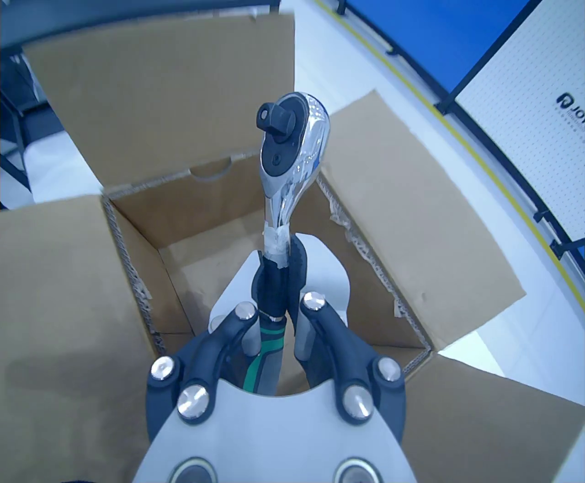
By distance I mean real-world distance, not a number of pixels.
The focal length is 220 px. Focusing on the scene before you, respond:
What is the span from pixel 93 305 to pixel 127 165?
140 millimetres

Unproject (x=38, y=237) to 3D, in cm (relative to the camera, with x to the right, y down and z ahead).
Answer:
(-19.8, -0.8, 16.8)

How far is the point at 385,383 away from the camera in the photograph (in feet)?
0.22

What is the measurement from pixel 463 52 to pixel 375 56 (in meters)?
0.73

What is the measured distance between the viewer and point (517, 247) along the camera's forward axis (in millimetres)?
1465

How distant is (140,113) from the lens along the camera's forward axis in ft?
0.64

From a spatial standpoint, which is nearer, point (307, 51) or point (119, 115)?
point (119, 115)

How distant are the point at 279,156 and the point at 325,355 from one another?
0.293ft

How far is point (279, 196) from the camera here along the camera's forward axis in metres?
0.11

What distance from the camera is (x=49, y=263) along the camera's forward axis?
16.4 centimetres

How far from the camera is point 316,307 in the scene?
0.09 metres

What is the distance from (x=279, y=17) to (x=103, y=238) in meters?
0.26

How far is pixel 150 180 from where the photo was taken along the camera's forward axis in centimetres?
24.2

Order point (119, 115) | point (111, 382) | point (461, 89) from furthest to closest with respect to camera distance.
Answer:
point (461, 89), point (119, 115), point (111, 382)

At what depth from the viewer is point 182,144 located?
0.24 meters

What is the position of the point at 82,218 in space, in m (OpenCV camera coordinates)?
(-0.171, -0.024, 0.183)

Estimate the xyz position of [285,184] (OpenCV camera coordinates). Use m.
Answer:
(0.000, -0.029, 0.107)

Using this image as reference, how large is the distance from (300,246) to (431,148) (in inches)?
79.78

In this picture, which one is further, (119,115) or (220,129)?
(220,129)

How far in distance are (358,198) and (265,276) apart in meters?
0.19

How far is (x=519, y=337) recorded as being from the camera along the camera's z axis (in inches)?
47.45

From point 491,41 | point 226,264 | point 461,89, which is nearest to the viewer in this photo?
point 226,264

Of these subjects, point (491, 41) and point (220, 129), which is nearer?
point (220, 129)
